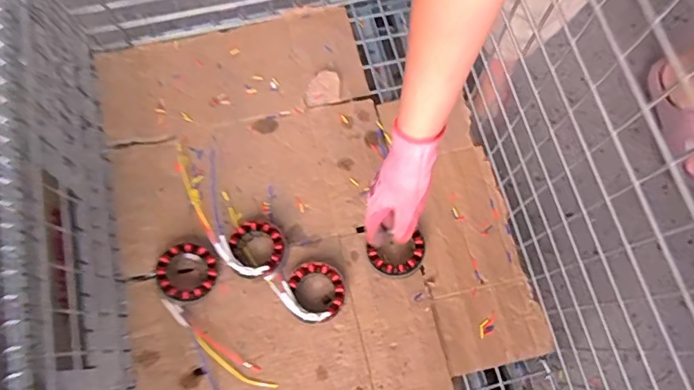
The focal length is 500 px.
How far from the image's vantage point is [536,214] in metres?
0.660

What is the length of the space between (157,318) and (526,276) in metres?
0.541

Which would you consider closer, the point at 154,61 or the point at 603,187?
the point at 603,187

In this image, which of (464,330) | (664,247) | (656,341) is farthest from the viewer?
(464,330)

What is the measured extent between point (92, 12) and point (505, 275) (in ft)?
2.411

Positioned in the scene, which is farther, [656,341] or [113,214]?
[113,214]

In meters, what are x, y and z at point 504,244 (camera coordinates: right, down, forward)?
(0.239, 0.075, 0.755)

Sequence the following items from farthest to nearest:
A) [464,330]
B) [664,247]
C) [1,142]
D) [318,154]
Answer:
[318,154]
[464,330]
[1,142]
[664,247]

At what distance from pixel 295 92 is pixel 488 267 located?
0.413 m

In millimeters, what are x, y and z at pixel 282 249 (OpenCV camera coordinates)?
(-93, 78, 715)

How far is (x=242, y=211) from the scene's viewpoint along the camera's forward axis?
2.493ft

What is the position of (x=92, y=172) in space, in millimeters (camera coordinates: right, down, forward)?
(-372, -33, 726)

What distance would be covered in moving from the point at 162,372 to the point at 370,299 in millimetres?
307

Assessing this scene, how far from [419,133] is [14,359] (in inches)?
17.19

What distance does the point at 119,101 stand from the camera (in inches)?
31.58

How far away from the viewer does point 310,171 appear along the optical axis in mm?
782

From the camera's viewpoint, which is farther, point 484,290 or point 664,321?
point 484,290

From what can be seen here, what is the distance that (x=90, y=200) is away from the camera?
714mm

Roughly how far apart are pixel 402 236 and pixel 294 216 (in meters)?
0.259

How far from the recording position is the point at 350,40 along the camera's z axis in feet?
2.800

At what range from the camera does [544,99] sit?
0.560 metres

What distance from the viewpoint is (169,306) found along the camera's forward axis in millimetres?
702

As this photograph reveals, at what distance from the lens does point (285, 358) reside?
0.701m
